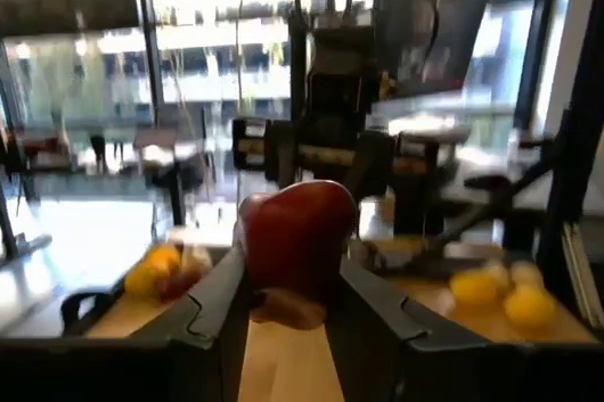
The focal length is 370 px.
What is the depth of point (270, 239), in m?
0.09
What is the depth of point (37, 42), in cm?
329.7
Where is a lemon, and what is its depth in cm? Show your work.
Location: (529, 303)
Endpoints: (530, 285), (530, 328)
Apparent size = 328 - 285 = 43 px
Physical size ≈ 6.0 cm
Depth = focal length × physical size / apparent size = 370 × 6.0 / 43 = 51.6 cm
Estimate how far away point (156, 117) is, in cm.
339.6
